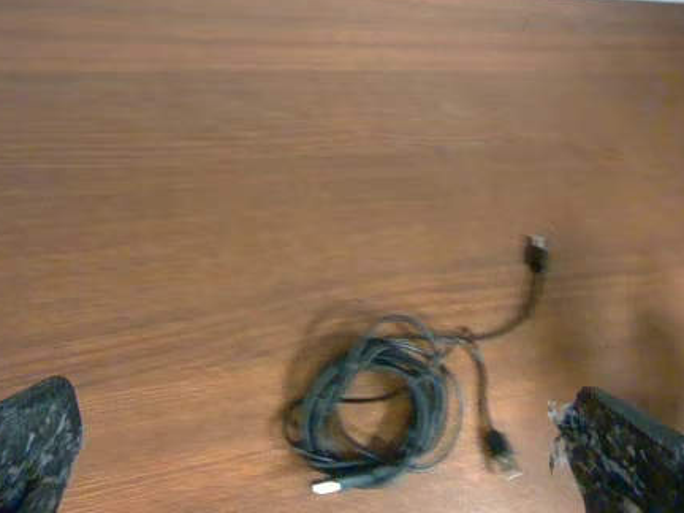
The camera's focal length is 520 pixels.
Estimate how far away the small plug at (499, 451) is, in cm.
35.3
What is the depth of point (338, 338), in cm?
38.5
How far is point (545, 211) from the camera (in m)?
0.501
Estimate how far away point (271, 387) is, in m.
0.355
